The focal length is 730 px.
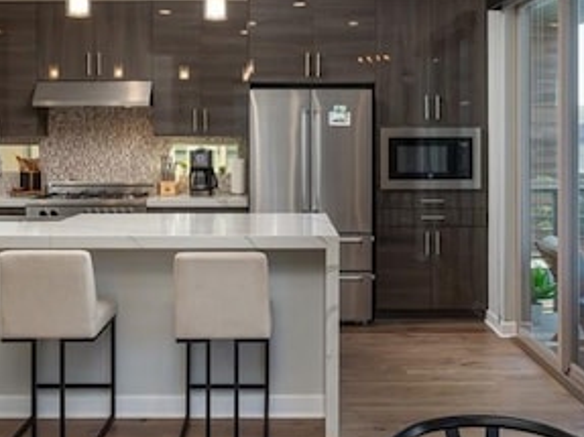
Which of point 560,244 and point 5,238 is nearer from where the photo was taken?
point 5,238

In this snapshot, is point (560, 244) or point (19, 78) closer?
point (560, 244)

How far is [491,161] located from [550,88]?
109 centimetres

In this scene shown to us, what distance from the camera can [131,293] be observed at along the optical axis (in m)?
3.70

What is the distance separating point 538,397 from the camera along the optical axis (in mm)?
4154

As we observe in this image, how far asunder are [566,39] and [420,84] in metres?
1.55

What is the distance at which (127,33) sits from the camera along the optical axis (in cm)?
570

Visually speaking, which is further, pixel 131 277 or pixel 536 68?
pixel 536 68

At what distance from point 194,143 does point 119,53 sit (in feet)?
3.20

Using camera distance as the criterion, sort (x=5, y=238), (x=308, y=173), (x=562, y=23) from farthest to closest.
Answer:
(x=308, y=173), (x=562, y=23), (x=5, y=238)

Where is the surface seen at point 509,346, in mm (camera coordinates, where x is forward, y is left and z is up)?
(5108, -1479, -858)

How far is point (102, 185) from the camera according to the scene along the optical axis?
19.8ft

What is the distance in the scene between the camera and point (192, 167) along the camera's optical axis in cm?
589

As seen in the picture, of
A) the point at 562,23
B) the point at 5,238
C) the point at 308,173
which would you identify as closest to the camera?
the point at 5,238

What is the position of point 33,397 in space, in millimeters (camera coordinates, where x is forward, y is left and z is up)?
(3369, 1172, -802)

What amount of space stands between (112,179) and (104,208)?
1.99ft

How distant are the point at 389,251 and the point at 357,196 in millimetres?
503

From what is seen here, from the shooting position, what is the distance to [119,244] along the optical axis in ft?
11.0

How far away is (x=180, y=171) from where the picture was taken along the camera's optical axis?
6108 mm

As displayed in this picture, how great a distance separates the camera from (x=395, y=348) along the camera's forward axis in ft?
16.5

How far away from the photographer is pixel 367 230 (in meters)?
5.55

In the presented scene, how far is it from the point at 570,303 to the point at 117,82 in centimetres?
367

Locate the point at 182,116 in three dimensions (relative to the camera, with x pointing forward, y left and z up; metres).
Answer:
(5.81, 0.89, 0.83)
